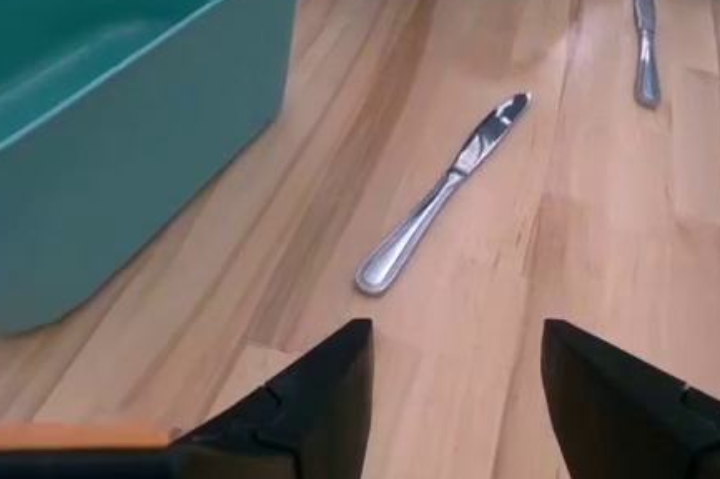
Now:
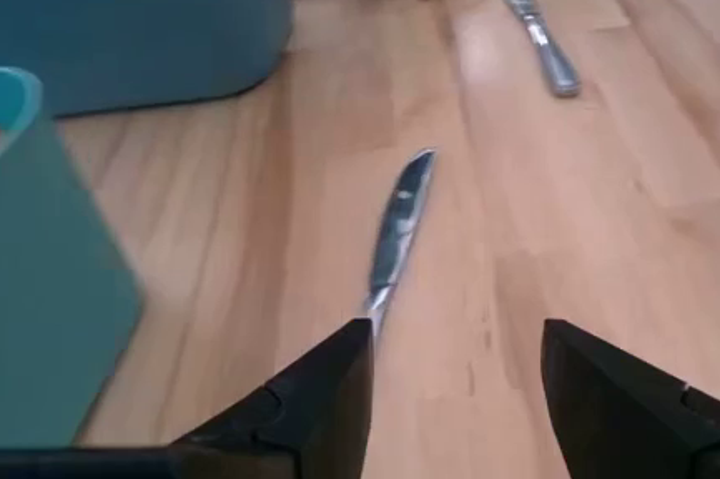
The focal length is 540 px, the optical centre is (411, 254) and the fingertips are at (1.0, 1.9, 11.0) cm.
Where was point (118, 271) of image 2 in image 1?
[278, 84]
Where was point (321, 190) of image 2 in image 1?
[436, 88]
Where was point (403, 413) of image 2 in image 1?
[445, 257]
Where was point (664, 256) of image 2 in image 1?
[662, 242]
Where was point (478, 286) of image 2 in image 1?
[525, 202]
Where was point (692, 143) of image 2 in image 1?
[718, 181]
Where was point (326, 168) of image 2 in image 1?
[444, 75]
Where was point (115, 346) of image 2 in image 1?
[241, 143]
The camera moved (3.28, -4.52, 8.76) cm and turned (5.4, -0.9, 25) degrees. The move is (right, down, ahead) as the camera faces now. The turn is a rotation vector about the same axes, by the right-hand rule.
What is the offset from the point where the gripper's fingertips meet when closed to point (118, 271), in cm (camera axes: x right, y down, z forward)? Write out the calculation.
In image 1: (278, 84)
Lens distortion: small
Without the rotation = (278, 84) rotated by (-5.4, 0.9, -25) degrees = (242, 205)
Disparity in x = 242 - 118 = 124 px
Pixels from centre = 242 - 411 = -169 px
Depth = (focal length * move right - pixels from centre * move ahead) / disparity = (540 * 3.28 - (-169) * 8.76) / 124 = (1771.2 - (-1480.44)) / 124 = 3251.64 / 124 = 26.2 cm
Right of the camera = (x - centre x) * depth / focal length = (118 - 411) * 26.2 / 540 = -14.2 cm
Down from the camera = (y - centre y) * depth / focal length = (271 - 254) * 26.2 / 540 = 0.8 cm
From the fingertips = (right, down, depth) - fingertips = (-14.2, 0.8, 26.2) - (1.0, 1.9, 11.0) = (-15.2, -1.1, 15.2) cm
Would the fingertips close on that exact spot? no
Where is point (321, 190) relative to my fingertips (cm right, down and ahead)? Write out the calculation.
In image 1: (436, 88)
Lens distortion: small
Without the rotation = (436, 88) rotated by (-5.4, 0.9, -25) degrees = (384, 144)
Disparity in x = 384 - 321 = 63 px
Pixels from centre = 384 - 411 = -27 px
Depth = (focal length * move right - pixels from centre * move ahead) / disparity = (540 * 3.28 - (-27) * 8.76) / 63 = (1771.2 - (-236.52)) / 63 = 2007.72 / 63 = 31.9 cm
Right of the camera = (x - centre x) * depth / focal length = (321 - 411) * 31.9 / 540 = -5.3 cm
Down from the camera = (y - centre y) * depth / focal length = (190 - 254) * 31.9 / 540 = -3.8 cm
From the fingertips = (right, down, depth) - fingertips = (-5.3, -3.8, 31.9) - (1.0, 1.9, 11.0) = (-6.3, -5.7, 20.9) cm
Would the fingertips close on that exact spot? no
